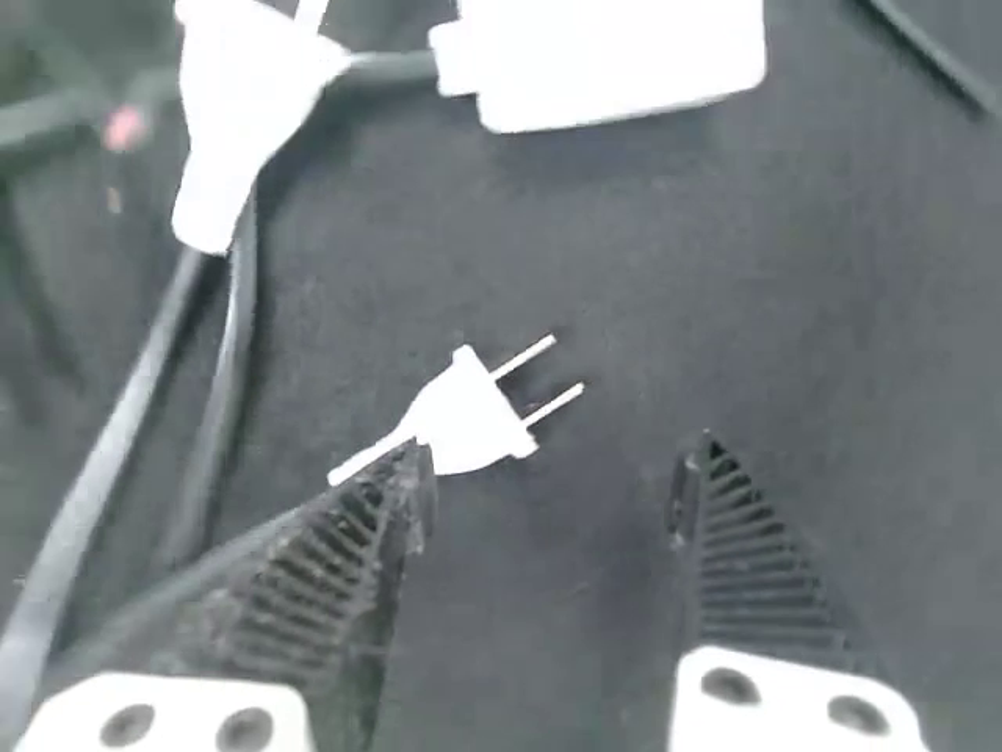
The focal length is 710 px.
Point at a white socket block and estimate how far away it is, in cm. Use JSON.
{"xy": [601, 63], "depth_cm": 12.8}
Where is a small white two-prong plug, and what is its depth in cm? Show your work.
Location: (472, 415)
Edges: (440, 374), (466, 472)
Span in the image = √((466 - 440)² + (472 - 374)²) = 101 px
Actual span ≈ 2.2 cm
Distance from the camera = focal length · actual span / span in the image = 710 · 2.2 / 101 = 15.5 cm
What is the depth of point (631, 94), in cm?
13.1
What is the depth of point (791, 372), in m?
0.167
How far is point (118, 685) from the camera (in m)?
0.074
